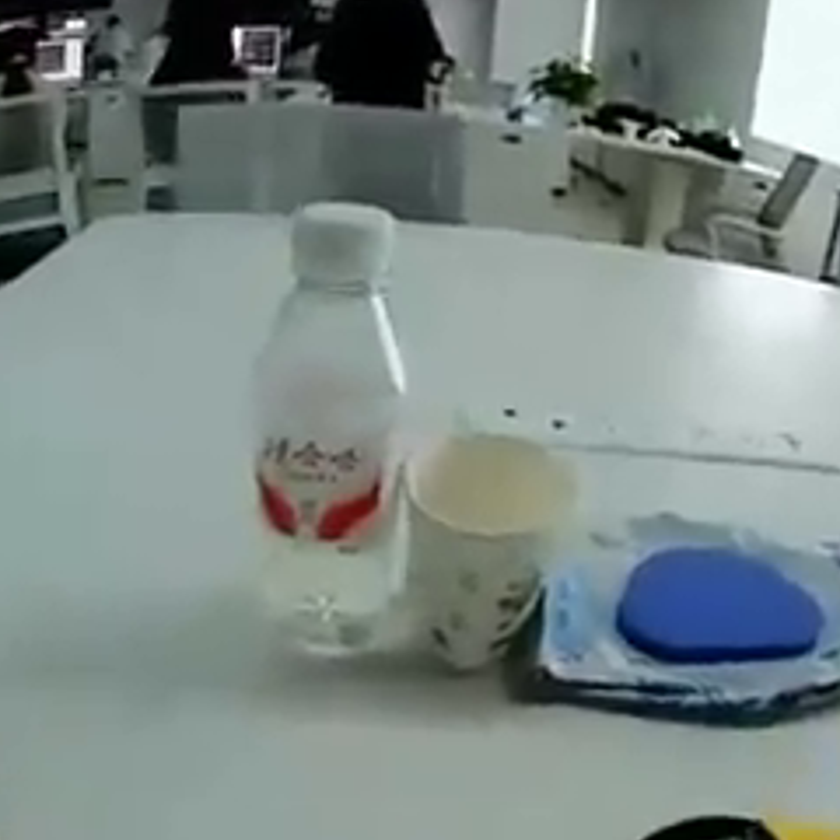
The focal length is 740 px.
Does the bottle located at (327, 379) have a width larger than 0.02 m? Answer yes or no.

yes

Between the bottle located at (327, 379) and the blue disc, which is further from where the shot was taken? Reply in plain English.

In this photo, of the blue disc and the bottle located at (327, 379), the more distant one is the blue disc.

